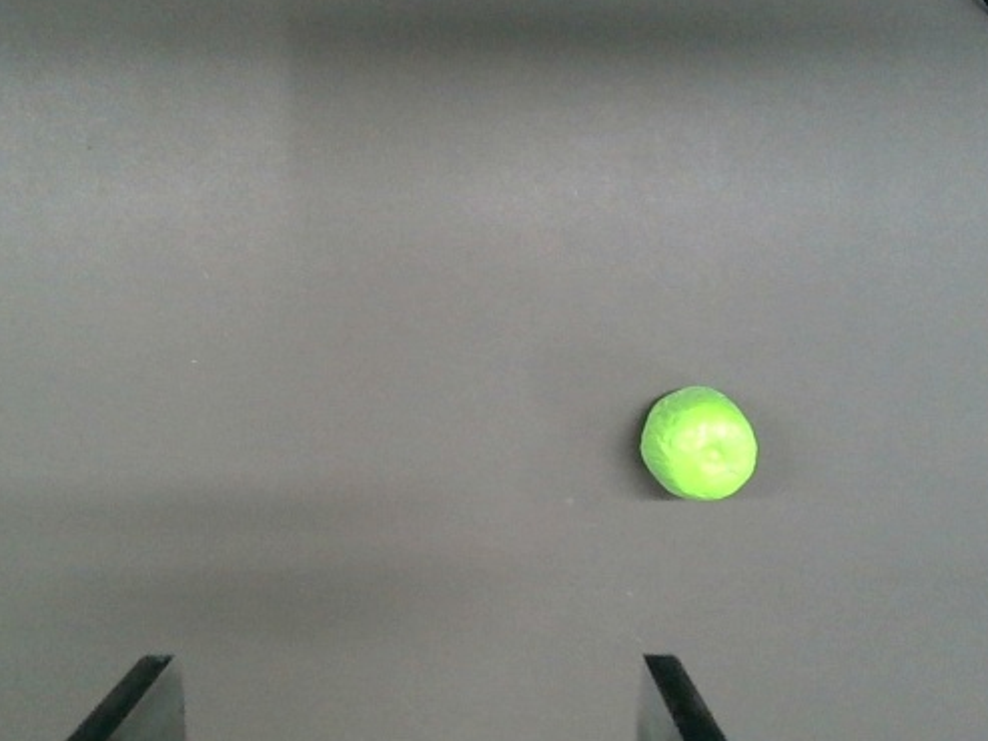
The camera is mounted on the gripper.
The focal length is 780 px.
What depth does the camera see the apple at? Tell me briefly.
Estimated at 487 mm.
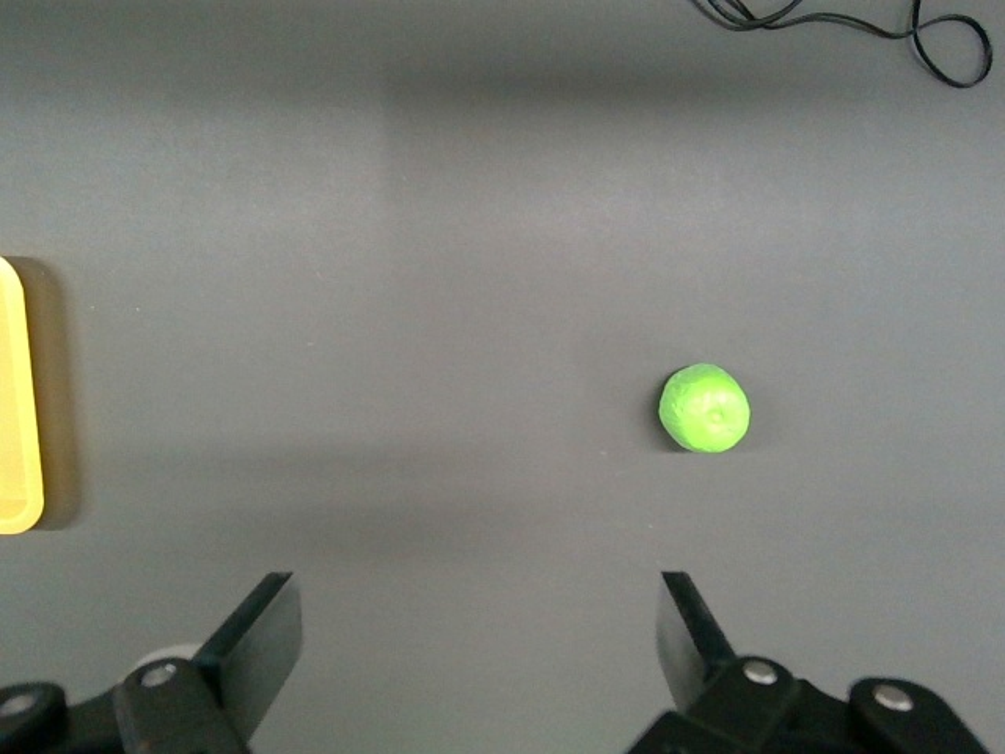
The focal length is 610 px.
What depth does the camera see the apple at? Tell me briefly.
Estimated at 488 mm.
